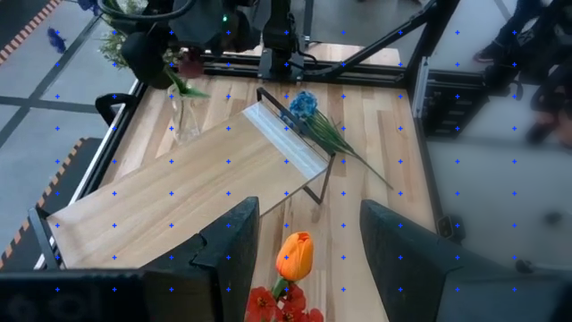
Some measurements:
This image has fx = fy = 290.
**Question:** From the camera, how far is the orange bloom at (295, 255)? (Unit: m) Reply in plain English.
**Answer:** The orange bloom at (295, 255) has a depth from the camera of 0.279 meters.

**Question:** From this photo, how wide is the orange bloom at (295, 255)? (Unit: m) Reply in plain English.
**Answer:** In reality, the orange bloom at (295, 255) is 0.035 meters wide.

